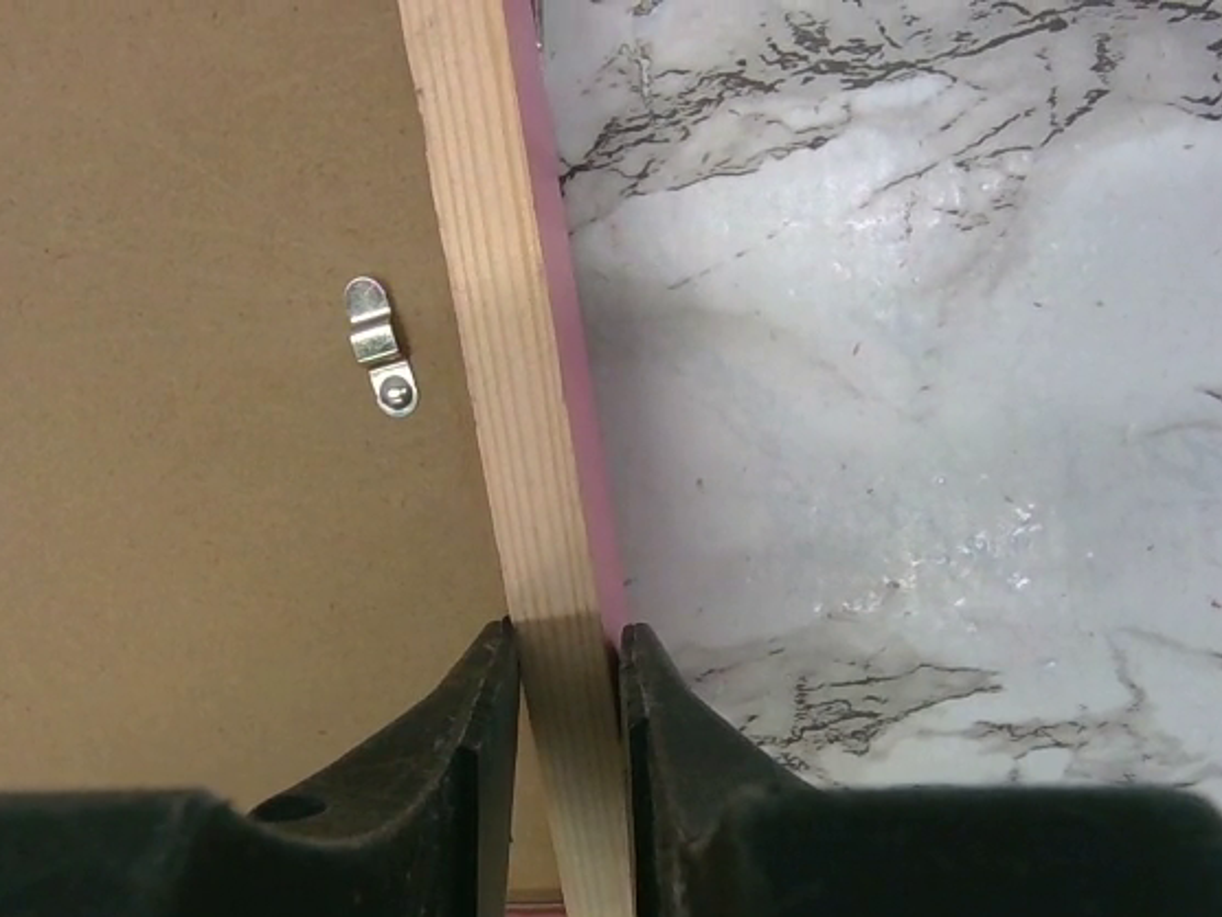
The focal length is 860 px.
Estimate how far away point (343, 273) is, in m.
0.150
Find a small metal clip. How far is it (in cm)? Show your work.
Position in the image: (369, 308)
Edges: (355, 278), (400, 416)
Apparent size = sqrt((400 - 355)^2 + (416 - 278)^2) = 145 px
Real size: about 2.5 cm
Depth = focal length * real size / apparent size = 860 * 2.5 / 145 = 14.8 cm
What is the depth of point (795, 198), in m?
0.152
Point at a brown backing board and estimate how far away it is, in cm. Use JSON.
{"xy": [194, 569], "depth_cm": 17.2}
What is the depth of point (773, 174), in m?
0.152
